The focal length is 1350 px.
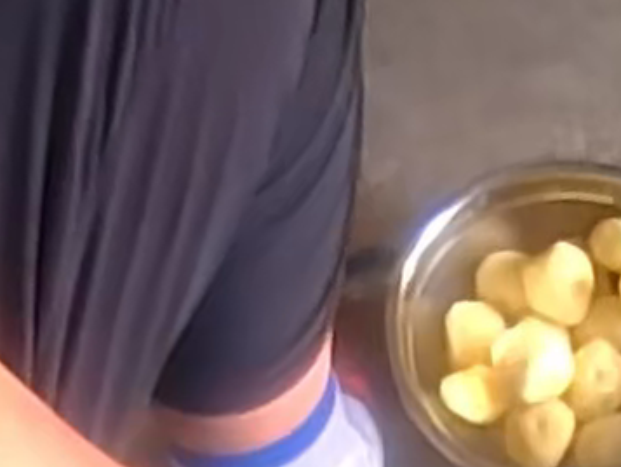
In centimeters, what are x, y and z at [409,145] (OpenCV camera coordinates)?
(6.3, -5.5, 84.9)

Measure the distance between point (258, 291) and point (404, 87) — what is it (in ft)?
1.306

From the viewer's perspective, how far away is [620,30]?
0.859m

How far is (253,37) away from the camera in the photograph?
1.342 feet

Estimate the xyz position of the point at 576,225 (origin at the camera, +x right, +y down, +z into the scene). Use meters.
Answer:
(0.150, -0.004, 0.756)

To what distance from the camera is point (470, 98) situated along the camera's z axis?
33.70 inches

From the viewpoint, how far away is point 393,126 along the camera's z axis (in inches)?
33.67

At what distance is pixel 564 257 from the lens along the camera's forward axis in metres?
0.734

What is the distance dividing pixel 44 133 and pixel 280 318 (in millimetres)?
152

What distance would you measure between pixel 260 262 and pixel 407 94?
0.404 m

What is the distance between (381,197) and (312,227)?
14.57 inches

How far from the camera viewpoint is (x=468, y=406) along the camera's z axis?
74.1 cm

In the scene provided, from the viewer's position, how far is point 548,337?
28.30 inches

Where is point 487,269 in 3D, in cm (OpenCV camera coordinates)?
(10.2, 2.0, 77.1)

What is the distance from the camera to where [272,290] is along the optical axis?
48.9 cm

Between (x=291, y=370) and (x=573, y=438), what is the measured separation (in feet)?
0.810

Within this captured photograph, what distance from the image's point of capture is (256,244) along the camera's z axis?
1.536 feet

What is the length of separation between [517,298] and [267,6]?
0.396 metres
